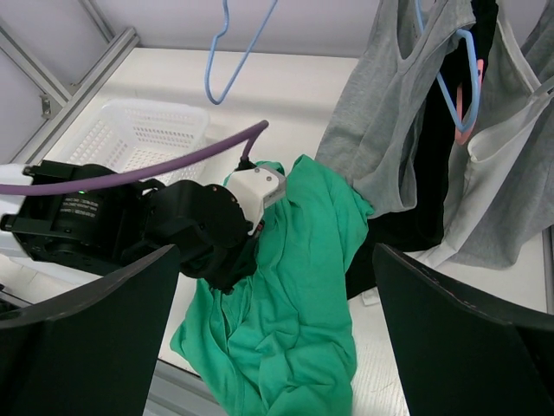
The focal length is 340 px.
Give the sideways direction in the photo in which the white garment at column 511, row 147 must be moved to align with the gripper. left
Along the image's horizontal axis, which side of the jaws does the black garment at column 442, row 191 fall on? right
